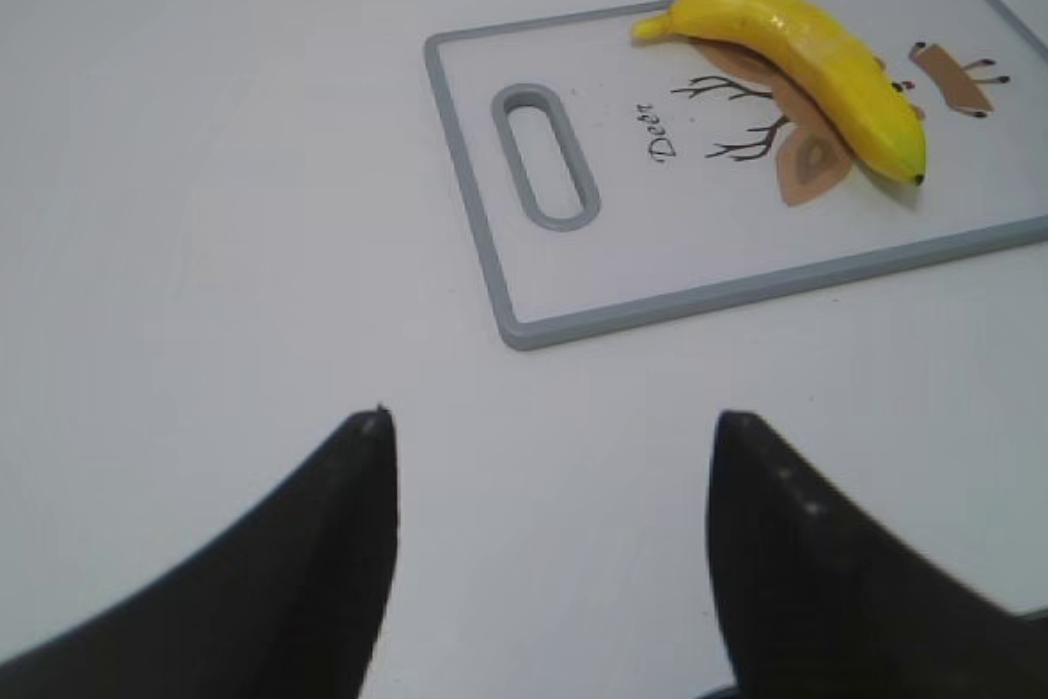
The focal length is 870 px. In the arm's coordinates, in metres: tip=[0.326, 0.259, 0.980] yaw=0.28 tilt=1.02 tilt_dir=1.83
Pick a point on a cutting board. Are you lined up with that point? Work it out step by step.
Cutting board: pixel (552, 309)
Spot straight below the gripper: below the picture
Error right in the picture: about 0.010 m
Error up in the picture: about 0.177 m
Picture right, in the arm's axes = (cos(yaw), sin(yaw)) = (cos(0.28), sin(0.28)) = (0.961, 0.276)
Picture up, in the arm's axes = (-sin(yaw), cos(yaw)) = (-0.276, 0.961)
Move = error right * picture right + error up * picture up = 0.010 * (0.961, 0.276) + 0.177 * (-0.276, 0.961) = (-0.039, 0.173) m
Goal = tip + move = (0.326, 0.259) + (-0.039, 0.173) = (0.287, 0.432) m
Distance to move = sqrt((-0.039)^2 + 0.173^2) = 0.177 m
Lined up (within 0.02 m)? 0.177 >= 0.02, so no
